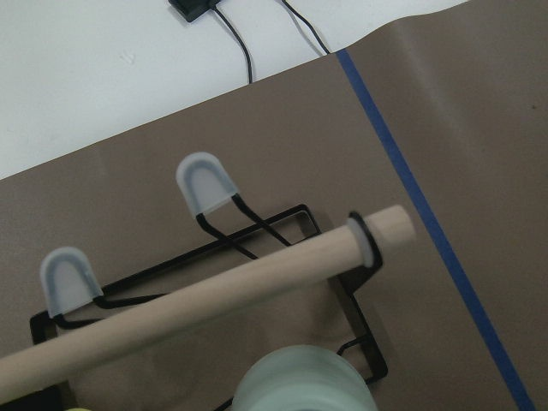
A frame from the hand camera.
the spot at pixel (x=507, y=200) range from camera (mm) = 301
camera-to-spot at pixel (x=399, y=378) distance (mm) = 273
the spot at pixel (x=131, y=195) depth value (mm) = 332
